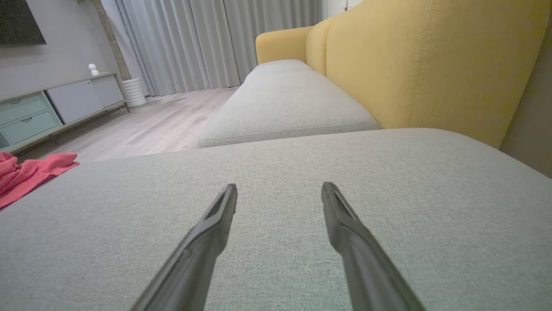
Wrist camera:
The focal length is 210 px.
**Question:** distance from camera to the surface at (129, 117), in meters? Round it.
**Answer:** Maybe 2.50 m.

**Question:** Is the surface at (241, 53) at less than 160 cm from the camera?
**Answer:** Nope

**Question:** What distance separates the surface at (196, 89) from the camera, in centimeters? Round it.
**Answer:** It's 363 cm away.

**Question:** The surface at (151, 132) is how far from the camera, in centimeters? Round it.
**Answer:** Its depth is about 187 cm.

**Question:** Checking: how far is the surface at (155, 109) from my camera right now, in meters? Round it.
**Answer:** Close to 2.72 m.

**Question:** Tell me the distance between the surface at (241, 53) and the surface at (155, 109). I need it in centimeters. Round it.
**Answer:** Roughly 159 cm.

